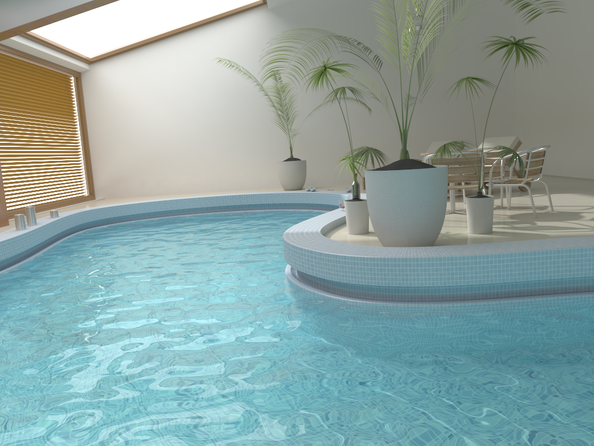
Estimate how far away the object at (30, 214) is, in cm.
690.2
